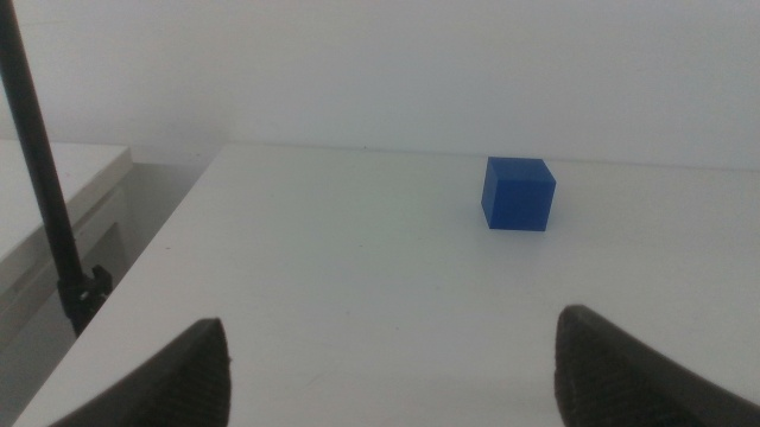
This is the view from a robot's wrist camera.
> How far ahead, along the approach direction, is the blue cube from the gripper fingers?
33.9 cm
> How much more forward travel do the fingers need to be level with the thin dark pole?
31.7 cm
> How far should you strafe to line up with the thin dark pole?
27.2 cm to the left
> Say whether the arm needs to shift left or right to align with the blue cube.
right
